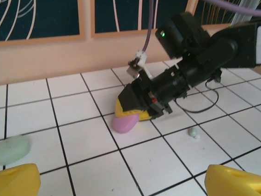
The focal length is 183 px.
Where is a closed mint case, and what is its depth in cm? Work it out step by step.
Position in the image: (10, 148)
Edges: (6, 138), (16, 161)
Apparent span = √((16 - 6)² + (161 - 138)²) = 25 px
Actual span ≈ 4.4 cm
Depth = focal length × actual span / apparent span = 183 × 4.4 / 25 = 32.2 cm
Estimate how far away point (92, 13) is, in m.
0.476
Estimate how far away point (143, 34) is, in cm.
57.9
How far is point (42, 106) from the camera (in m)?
0.431
